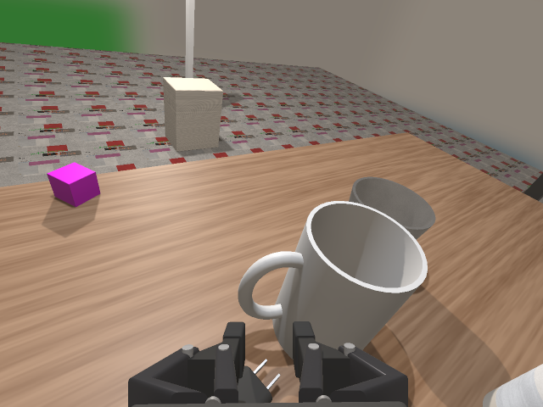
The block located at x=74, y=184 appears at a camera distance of 27.5 centimeters.
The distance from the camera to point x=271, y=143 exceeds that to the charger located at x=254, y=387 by 225.4 centimeters.
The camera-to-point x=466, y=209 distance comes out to 45.5 centimeters.
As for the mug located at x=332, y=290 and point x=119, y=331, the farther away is point x=119, y=331.
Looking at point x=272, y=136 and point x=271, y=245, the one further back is point x=272, y=136.
